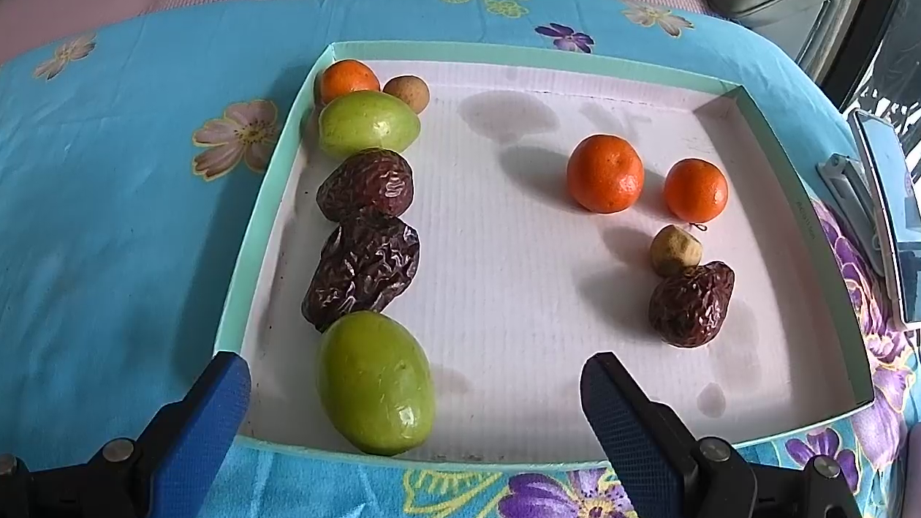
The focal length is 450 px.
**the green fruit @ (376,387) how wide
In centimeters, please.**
~3.7 cm

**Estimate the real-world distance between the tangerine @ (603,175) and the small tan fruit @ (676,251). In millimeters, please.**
~49 mm

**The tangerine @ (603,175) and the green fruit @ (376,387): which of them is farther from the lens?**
the tangerine

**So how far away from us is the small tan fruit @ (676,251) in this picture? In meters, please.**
~0.177 m

